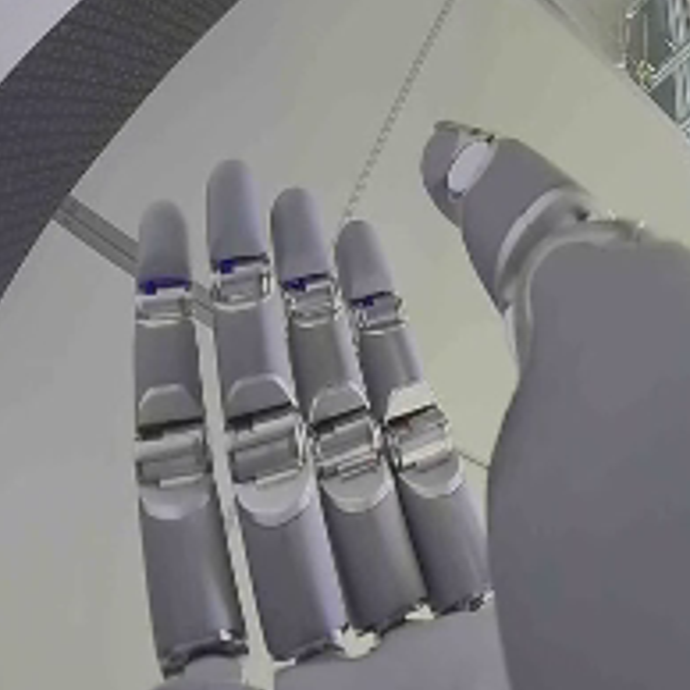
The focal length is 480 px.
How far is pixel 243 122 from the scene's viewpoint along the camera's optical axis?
51.30 inches

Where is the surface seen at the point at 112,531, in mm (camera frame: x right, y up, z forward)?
(-647, -388, 1255)

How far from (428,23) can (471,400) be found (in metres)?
0.914

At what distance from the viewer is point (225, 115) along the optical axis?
51.06 inches

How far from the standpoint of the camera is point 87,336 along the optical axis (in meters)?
1.228

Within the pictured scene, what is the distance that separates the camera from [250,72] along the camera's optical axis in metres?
1.283

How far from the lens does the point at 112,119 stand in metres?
0.351

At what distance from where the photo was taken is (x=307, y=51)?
1280 mm

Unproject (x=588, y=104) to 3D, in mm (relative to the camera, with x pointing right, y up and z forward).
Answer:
(717, 606, 1278)

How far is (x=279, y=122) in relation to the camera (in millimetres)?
1308

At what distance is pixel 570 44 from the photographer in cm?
124.3

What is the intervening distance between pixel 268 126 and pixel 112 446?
77.5cm

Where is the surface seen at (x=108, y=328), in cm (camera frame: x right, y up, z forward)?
(-60.1, 2.7, 119.6)

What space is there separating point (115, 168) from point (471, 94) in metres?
1.026

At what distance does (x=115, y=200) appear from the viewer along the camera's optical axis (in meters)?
1.319
